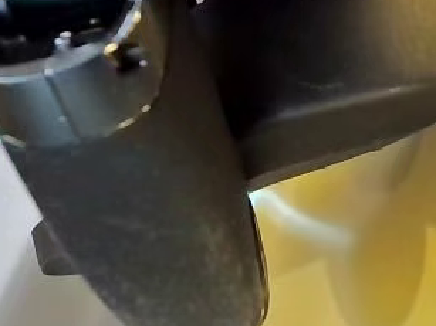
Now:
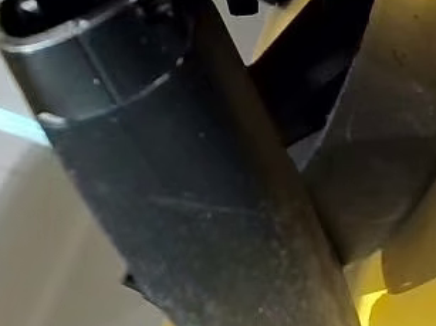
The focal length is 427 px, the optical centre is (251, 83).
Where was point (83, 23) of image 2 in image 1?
moved
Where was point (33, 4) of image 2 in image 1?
on the gripper
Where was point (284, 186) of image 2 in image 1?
on the gripper
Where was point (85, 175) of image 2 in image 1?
on the gripper
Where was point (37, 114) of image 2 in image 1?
on the gripper
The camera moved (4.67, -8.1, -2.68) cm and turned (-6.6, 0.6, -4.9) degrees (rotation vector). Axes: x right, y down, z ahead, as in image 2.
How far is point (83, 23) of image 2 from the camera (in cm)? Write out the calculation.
Match in image 1: it moved, so can't triangulate
Depth by eye ~ 5.3 cm
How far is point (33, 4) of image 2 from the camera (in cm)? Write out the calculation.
Match in image 1: it moves with the camera, so can't triangulate
Depth by eye ~ 5.9 cm
